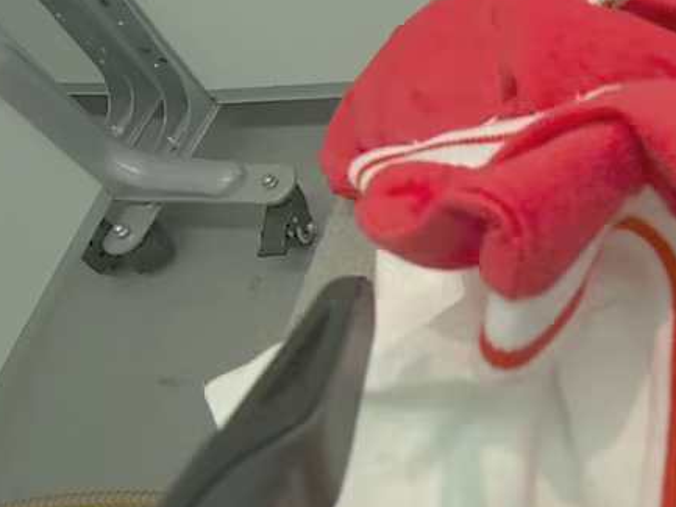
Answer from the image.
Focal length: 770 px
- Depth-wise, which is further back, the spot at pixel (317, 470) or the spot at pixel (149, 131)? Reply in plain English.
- The spot at pixel (149, 131) is more distant.
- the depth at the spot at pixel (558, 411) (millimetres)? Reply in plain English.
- Depth: 119 mm.
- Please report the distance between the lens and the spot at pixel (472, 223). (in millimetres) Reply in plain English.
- 83 mm from the camera.
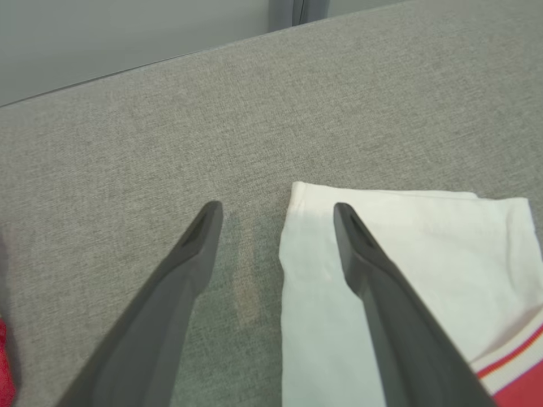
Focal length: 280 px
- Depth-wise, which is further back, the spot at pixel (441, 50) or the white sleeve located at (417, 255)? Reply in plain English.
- The spot at pixel (441, 50) is more distant.
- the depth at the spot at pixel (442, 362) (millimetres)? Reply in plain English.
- Depth: 53 mm.
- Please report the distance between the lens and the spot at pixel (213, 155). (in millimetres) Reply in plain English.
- 149 mm from the camera.
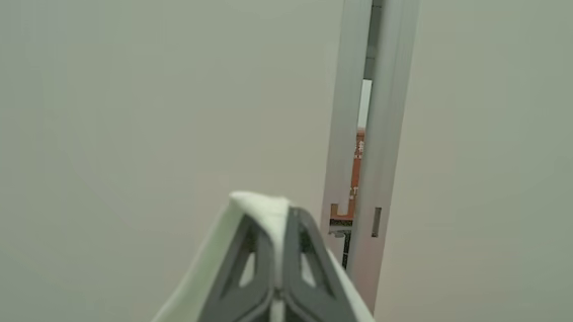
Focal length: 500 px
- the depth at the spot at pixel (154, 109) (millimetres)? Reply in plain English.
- Depth: 475 mm.
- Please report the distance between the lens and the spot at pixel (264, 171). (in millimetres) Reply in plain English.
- 509 mm from the camera.
